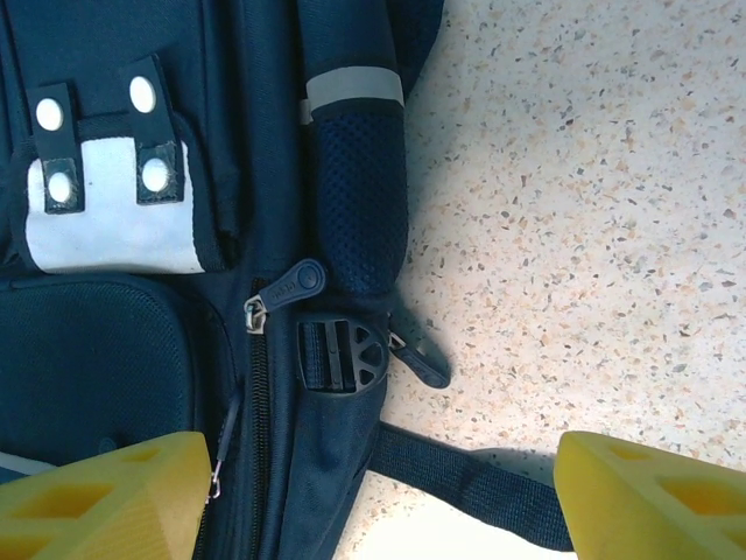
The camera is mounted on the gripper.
If only the right half of the picture were kept, would the part of the backpack at [203, 191] be cropped out?
A. no
B. yes
Answer: B.
After a quarter turn to the left, which edge would the backpack at [203, 191] be closer to, the top or bottom?
A. bottom
B. top
Answer: A.
